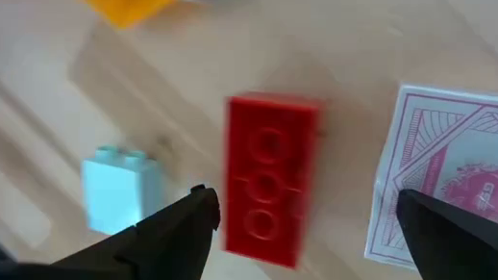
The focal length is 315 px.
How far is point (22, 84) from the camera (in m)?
0.157
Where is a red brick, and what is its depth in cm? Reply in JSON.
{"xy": [267, 189], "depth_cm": 11.7}
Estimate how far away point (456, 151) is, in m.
0.113
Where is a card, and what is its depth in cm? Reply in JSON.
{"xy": [481, 189], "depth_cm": 11.5}
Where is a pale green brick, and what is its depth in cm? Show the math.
Position in the image: (117, 194)
Endpoints: (82, 191), (165, 186)
Apparent span = √((165 - 82)² + (191 - 186)²) = 83 px
Physical span ≈ 3.8 cm
Depth = focal length · physical span / apparent span = 315 · 3.8 / 83 = 14.4 cm
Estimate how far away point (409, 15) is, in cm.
10.5
